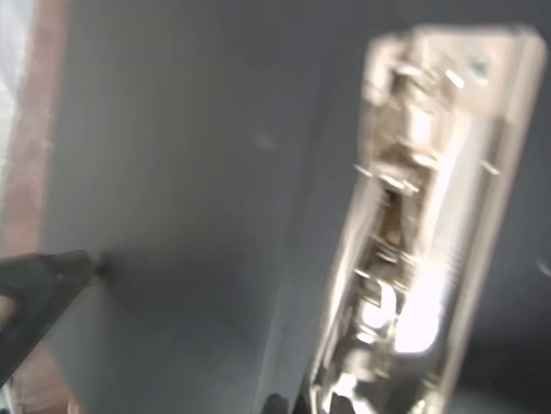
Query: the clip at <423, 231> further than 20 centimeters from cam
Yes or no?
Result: no
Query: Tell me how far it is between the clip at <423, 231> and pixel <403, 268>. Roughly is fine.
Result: 1 centimeter
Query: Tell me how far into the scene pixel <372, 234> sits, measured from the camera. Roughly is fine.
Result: 10 centimeters
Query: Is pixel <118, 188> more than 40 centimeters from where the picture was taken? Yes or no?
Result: no
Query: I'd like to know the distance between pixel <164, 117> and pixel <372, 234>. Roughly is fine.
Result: 11 centimeters
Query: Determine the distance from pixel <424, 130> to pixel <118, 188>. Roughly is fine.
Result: 16 centimeters
